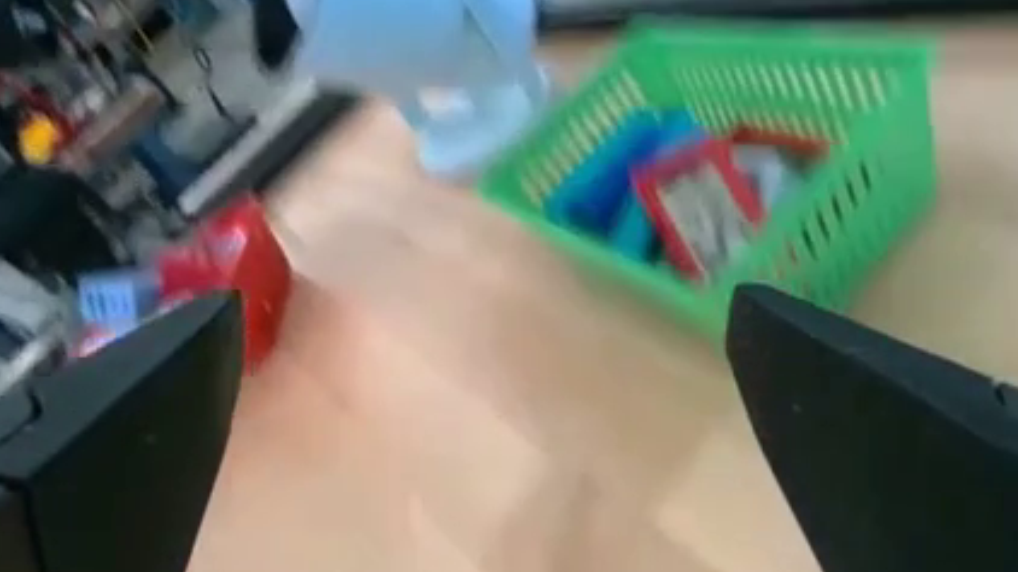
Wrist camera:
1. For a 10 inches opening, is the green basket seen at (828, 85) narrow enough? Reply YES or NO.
YES
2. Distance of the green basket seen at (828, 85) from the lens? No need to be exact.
28 centimeters
